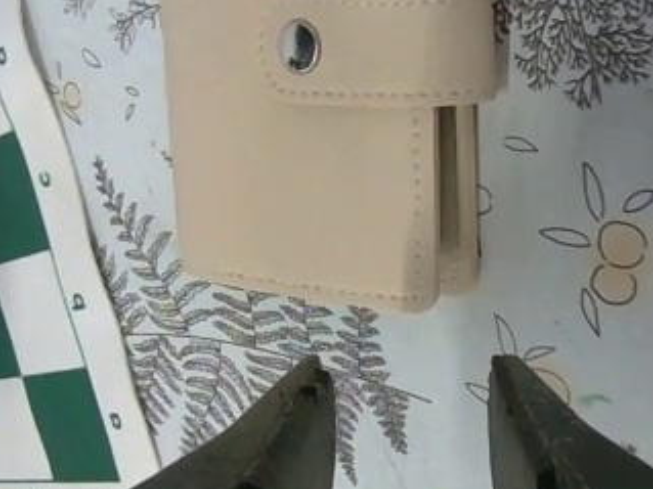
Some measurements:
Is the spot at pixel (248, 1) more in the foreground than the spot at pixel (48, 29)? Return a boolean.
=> true
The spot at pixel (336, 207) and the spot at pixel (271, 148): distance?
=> Roughly 2.0cm.
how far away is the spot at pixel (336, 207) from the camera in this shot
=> Its depth is about 17.9cm.
